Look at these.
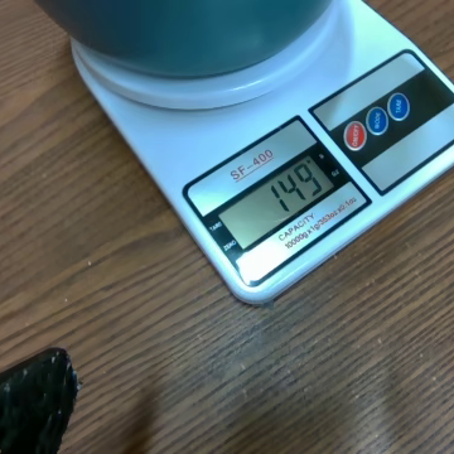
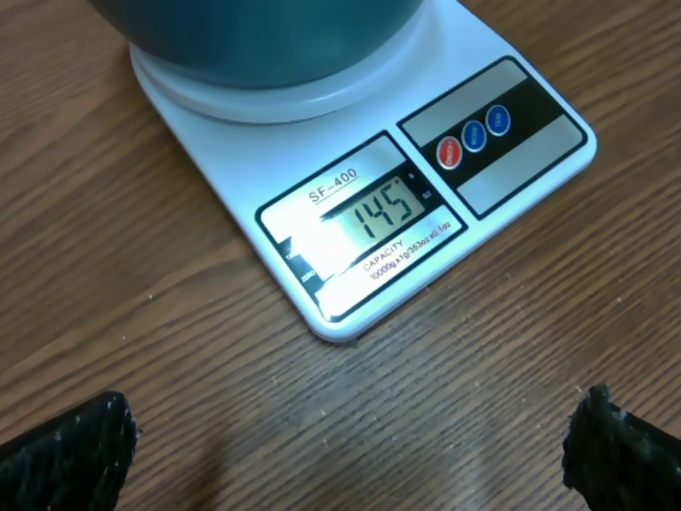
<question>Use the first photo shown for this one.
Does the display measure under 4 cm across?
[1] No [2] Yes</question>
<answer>[2]</answer>
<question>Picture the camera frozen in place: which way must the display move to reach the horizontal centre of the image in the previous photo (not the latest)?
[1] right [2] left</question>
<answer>[2]</answer>
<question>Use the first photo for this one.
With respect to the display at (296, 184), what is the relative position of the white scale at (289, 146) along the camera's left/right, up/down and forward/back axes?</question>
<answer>0.3 cm to the left, then 1.8 cm up, then 0.5 cm forward</answer>
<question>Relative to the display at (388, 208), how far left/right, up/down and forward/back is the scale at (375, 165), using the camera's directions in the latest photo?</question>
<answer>0.5 cm to the left, then 1.8 cm up, then 0.5 cm forward</answer>
